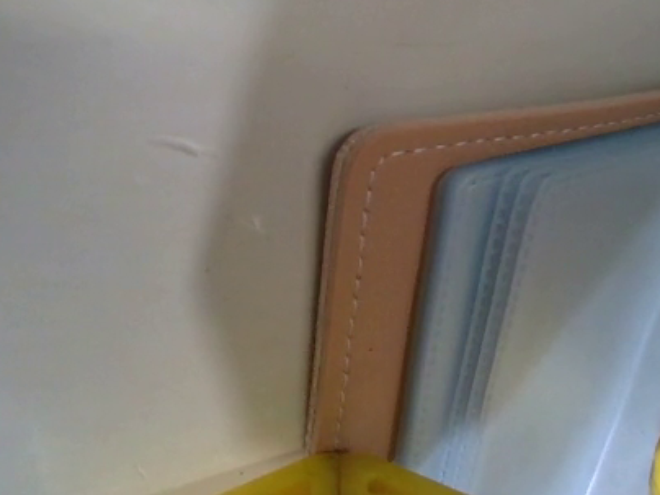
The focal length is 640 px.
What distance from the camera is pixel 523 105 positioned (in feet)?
0.276

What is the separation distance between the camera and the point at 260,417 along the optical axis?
0.273 feet

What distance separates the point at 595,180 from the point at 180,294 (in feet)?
0.199

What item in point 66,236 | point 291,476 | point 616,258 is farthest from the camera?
point 616,258

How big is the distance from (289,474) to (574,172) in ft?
0.183

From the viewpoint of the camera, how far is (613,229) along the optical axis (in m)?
0.100

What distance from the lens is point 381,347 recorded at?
0.277 ft

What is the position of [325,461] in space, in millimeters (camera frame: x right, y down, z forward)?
(-1, 29, 87)

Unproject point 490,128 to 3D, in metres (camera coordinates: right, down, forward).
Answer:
(0.020, -0.015, 0.080)

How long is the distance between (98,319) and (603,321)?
8.5cm

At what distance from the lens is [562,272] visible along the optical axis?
9.7 cm

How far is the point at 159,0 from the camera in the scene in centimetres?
5.3

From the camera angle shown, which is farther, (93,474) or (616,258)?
(616,258)

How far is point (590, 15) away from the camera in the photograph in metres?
0.083

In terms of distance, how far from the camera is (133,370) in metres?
0.069

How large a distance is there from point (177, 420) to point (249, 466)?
0.052 feet

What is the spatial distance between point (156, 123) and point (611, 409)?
113 millimetres

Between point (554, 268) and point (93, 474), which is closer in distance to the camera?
point (93, 474)

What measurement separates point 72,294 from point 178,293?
1.1 cm

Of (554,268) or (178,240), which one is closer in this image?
(178,240)

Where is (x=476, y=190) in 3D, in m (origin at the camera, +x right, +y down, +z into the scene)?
(0.018, -0.007, 0.078)

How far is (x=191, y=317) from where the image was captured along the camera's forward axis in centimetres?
7.0

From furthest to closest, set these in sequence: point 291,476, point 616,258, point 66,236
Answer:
1. point 616,258
2. point 291,476
3. point 66,236
